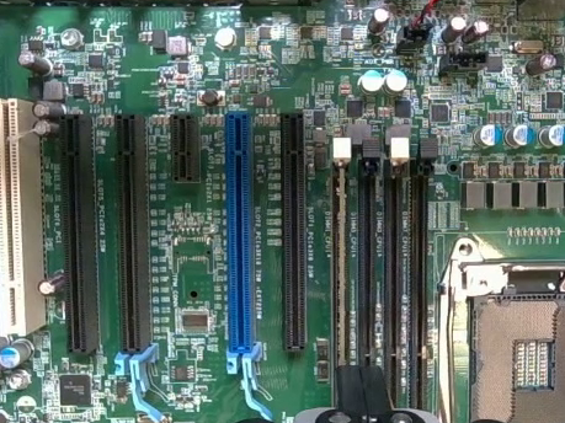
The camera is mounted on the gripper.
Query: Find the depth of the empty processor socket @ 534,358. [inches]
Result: Its depth is about 7.5 in.
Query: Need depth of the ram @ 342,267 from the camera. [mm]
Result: I'd estimate 192 mm.
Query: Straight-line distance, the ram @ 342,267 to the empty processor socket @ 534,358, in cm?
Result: I'd say 8.7 cm.
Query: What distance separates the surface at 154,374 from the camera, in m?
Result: The depth is 0.200 m.
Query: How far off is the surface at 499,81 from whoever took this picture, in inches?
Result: Maybe 7.3 in.
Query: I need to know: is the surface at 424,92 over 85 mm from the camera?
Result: yep
